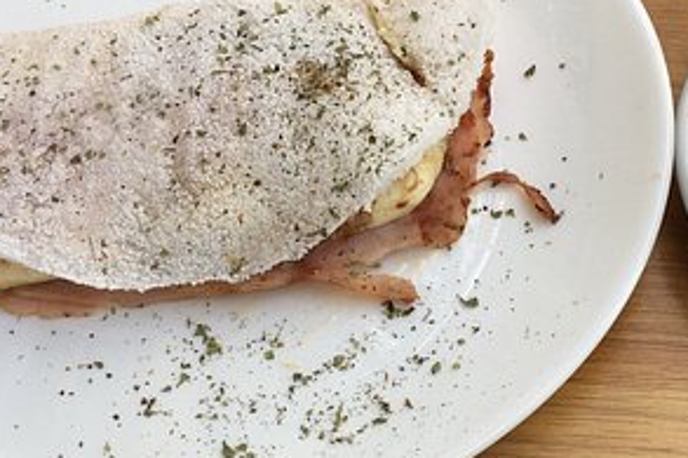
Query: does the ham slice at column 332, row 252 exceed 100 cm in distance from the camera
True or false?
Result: false
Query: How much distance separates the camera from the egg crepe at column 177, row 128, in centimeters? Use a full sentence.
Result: The camera is separated from the egg crepe at column 177, row 128 by 50.2 cm.
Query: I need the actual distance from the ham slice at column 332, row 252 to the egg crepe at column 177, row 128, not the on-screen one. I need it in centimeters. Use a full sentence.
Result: The vector from the ham slice at column 332, row 252 to the egg crepe at column 177, row 128 has a length of 5.5 cm.
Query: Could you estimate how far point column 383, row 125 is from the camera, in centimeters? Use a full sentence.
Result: From the lens, point column 383, row 125 is about 50.1 cm away.
